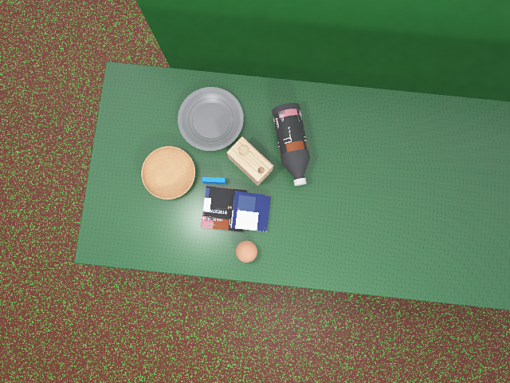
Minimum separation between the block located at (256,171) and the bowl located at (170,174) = 9 centimetres
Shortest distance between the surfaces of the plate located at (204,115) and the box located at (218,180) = 7 centimetres
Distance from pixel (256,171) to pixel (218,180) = 10 centimetres
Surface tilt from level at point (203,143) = 22°
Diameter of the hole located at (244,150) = 3 centimetres
